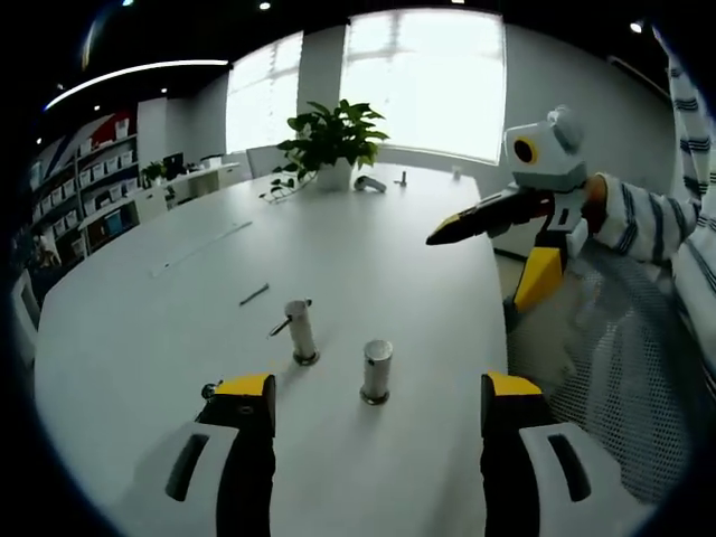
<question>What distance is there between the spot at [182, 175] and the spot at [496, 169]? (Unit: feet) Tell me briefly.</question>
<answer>About 13.1 feet apart.</answer>
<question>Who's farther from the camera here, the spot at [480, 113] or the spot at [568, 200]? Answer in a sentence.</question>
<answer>The spot at [480, 113] is deeper.</answer>
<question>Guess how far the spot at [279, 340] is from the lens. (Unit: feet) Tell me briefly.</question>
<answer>Approximately 0.8 feet.</answer>
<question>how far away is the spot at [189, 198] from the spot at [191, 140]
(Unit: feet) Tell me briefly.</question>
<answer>6.0 feet</answer>
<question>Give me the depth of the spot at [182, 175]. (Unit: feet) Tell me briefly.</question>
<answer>Approximately 7.7 feet.</answer>
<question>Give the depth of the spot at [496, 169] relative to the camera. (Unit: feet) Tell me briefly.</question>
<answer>6.3 feet.</answer>
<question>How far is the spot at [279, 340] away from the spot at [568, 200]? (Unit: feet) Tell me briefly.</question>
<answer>Straight line: 1.0 feet.</answer>
